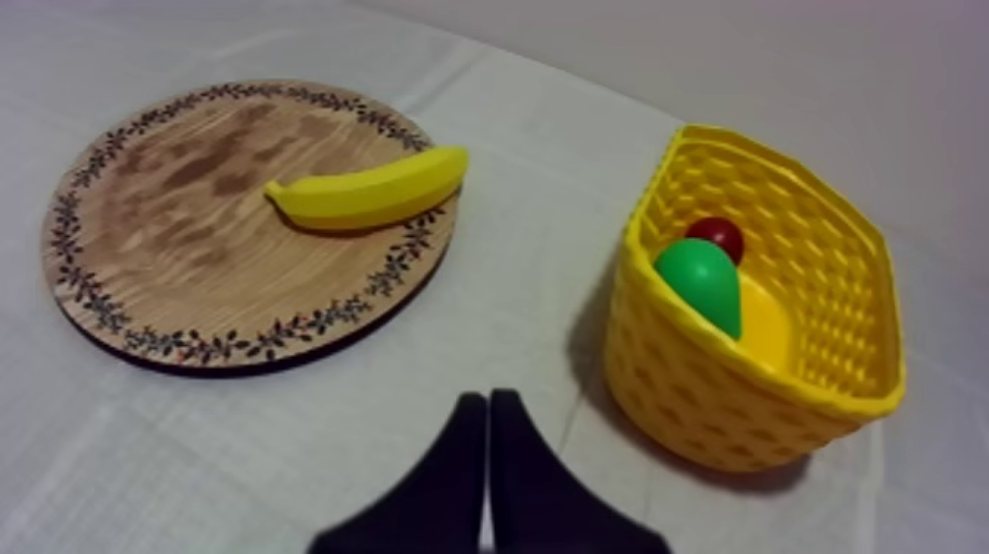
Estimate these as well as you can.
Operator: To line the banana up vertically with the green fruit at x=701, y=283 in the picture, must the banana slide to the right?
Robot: Yes.
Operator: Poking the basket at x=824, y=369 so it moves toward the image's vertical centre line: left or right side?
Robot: Right.
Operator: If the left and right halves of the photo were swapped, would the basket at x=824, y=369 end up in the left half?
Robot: Yes.
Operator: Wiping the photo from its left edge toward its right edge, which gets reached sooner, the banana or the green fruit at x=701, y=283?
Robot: The banana.
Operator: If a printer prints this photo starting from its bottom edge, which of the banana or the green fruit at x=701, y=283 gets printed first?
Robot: The green fruit.
